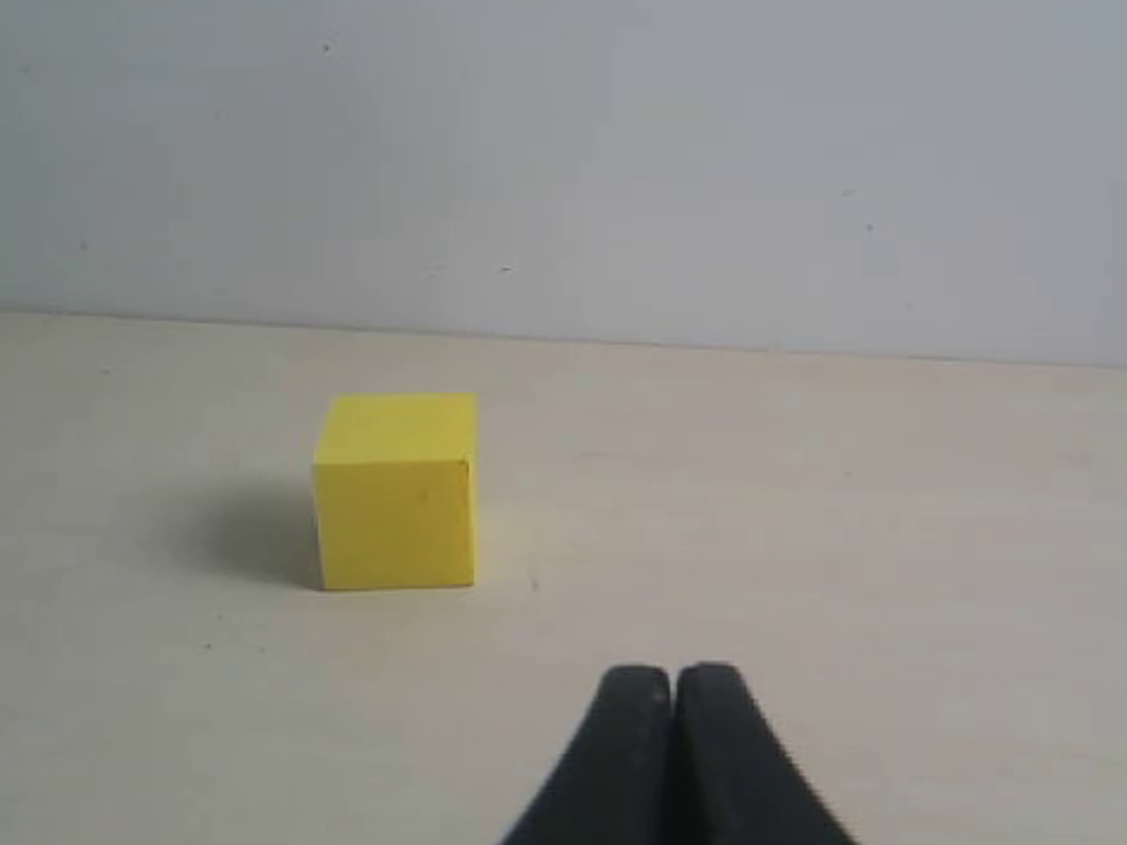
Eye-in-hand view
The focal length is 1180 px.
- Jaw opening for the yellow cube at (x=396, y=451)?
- 5.8 centimeters.
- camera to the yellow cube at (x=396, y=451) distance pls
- 44.0 centimeters.
